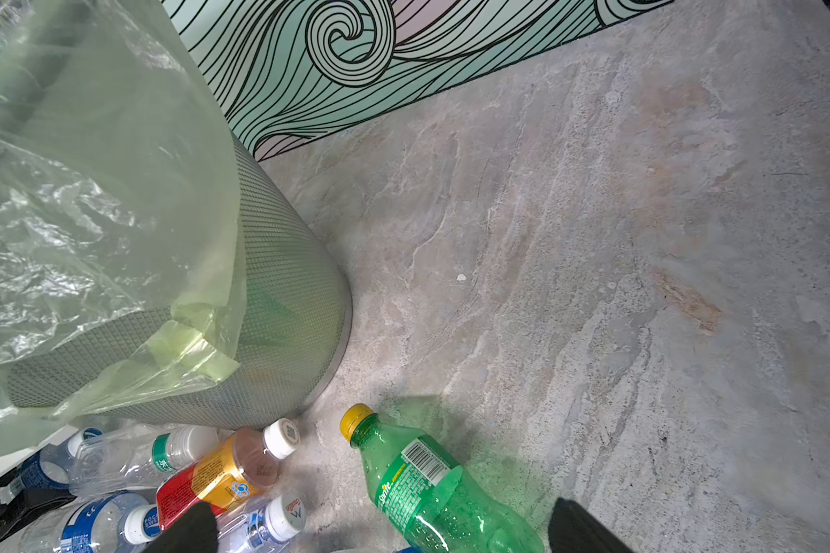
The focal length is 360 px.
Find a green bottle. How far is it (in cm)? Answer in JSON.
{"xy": [447, 516], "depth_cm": 23.1}
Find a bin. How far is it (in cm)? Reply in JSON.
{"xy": [287, 289], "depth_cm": 28.1}
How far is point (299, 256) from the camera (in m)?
0.30
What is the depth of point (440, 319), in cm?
34.3
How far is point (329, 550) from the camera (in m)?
0.31
